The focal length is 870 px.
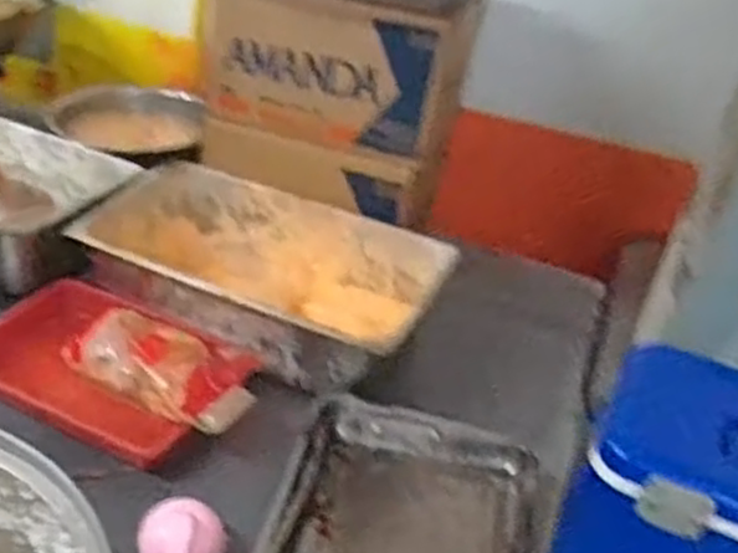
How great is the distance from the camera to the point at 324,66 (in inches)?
53.95

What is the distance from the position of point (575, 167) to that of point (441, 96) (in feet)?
1.482

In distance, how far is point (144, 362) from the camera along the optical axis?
1179 millimetres

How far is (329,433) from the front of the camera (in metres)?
1.150

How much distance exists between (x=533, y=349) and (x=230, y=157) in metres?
0.576

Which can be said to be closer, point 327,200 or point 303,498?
point 303,498

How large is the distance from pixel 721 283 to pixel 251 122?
74.6cm

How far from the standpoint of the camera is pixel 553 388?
134.0 cm

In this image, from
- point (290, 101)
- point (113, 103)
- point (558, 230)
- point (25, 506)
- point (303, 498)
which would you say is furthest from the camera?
point (558, 230)

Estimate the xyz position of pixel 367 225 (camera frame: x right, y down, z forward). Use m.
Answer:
(-0.007, -0.080, 1.420)

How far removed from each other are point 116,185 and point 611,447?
97.9 centimetres

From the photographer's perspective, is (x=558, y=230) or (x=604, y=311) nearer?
(x=604, y=311)

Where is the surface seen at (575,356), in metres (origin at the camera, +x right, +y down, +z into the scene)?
(0.312, 0.125, 1.409)

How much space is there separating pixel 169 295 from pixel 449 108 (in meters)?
0.570

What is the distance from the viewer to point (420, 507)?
1071 mm

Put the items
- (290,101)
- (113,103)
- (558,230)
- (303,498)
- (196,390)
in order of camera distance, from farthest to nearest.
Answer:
(558,230)
(113,103)
(290,101)
(196,390)
(303,498)

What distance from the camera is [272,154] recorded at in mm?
1431

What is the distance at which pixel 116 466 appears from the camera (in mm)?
1051

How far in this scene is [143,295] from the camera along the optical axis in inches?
49.54

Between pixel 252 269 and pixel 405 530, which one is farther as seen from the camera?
pixel 252 269

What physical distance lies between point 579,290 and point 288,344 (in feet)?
1.780

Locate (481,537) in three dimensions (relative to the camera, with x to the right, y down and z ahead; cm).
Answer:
(12.7, 30.0, 102.0)

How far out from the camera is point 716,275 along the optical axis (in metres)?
0.996
